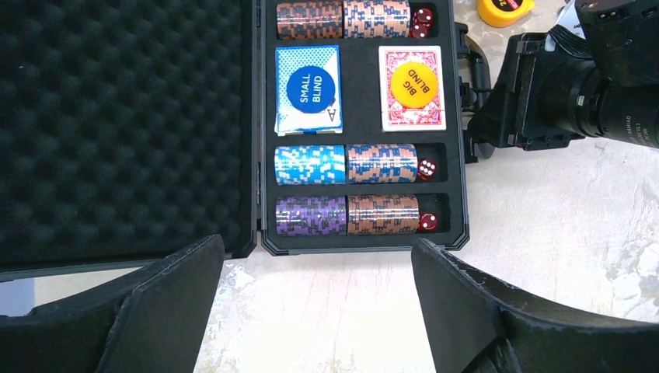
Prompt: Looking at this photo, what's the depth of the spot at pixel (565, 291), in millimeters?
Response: ~387 mm

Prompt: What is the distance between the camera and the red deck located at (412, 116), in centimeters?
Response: ~34.1 cm

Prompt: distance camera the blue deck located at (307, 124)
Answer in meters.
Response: ~0.336 m

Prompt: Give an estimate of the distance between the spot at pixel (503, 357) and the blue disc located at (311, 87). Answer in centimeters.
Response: ~30.4 cm

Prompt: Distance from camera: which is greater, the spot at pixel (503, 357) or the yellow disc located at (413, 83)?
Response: The yellow disc located at (413, 83)

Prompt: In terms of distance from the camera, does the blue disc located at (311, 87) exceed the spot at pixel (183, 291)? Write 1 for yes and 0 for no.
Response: 1

